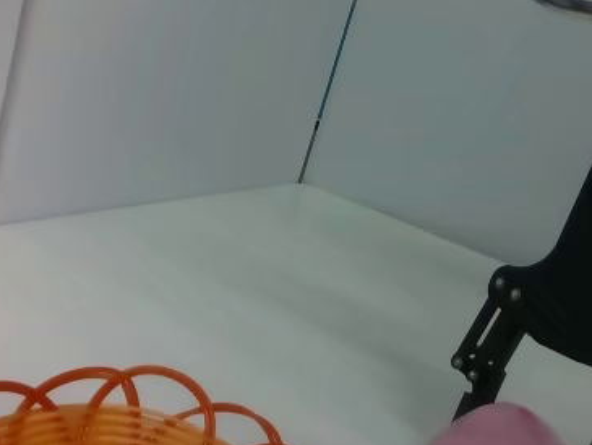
From where this photo was taken, how far away is the white wall @ (127, 12)? A rough figure will do.

63 cm

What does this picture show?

A black gripper finger beside a pink object, with an orange looped basket at the lower left, on a white surface enclosed by pale walls.

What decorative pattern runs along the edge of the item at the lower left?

Overlapping open loops

Estimate the camera's range to the spot at pixel (396, 262). A rough figure will do.

77 cm

Need depth of the table @ (336, 385) from the camera. A rough figure will do.

51 cm

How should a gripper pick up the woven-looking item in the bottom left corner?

Grip it gently by its rim, taking care not to bend or snag the thin loops.

